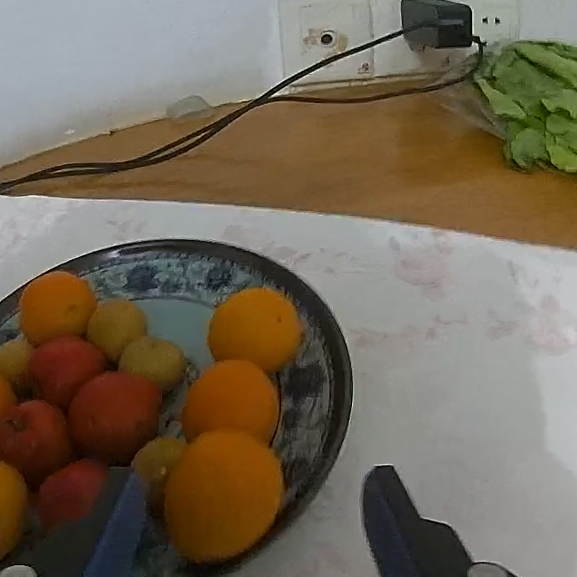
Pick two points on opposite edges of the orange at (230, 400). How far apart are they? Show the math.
Actual size ≈ 3.0 cm
Endpoints: (186, 398), (278, 403)
Size in pixels = √((278 − 186)² + (403 − 398)²) = 92 px
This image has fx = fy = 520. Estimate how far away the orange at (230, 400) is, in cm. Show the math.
Distance = focal length × actual size ÷ size in pixels = 520 × 3.0 ÷ 92 = 17.0 cm
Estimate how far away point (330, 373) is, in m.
0.18
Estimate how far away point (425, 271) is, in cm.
24.3
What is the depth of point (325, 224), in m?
0.28
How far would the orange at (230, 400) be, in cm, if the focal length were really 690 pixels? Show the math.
Distance = focal length × actual size ÷ size in pixels = 690 × 3.0 ÷ 92 = 22.5 cm
